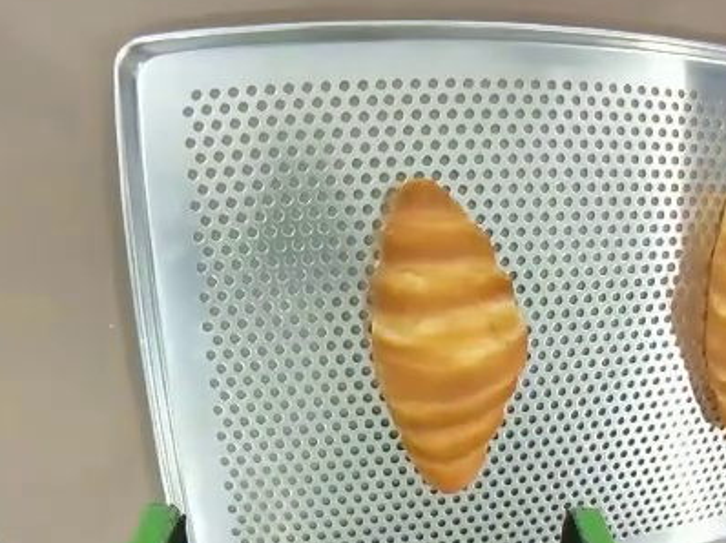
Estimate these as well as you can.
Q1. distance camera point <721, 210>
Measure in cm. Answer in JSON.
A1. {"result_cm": 31.8}

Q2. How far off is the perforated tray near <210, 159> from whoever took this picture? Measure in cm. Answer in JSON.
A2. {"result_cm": 28.6}

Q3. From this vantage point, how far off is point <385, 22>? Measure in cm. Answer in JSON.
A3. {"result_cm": 27.5}

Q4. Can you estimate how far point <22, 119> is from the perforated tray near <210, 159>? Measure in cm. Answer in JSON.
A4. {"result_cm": 9.3}

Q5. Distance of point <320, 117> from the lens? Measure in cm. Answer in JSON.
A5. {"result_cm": 28.7}

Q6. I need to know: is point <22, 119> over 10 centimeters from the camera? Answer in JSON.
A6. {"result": true}

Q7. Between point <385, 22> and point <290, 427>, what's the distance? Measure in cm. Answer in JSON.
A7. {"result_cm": 19.3}

